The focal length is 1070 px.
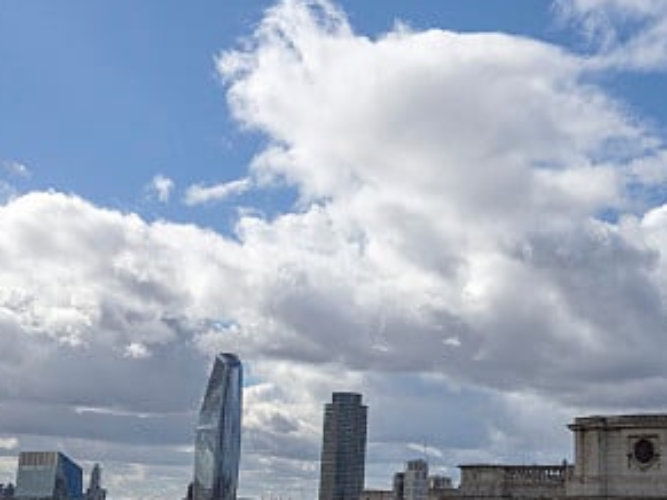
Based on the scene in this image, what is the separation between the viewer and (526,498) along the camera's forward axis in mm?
45059

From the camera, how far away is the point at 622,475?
40063 millimetres

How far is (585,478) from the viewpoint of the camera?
40852mm

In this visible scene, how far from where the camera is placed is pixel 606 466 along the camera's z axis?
40459 mm

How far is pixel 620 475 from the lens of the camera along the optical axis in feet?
132

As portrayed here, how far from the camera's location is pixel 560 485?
44641mm

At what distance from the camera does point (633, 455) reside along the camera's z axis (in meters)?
40.0

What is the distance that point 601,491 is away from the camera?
4025 centimetres
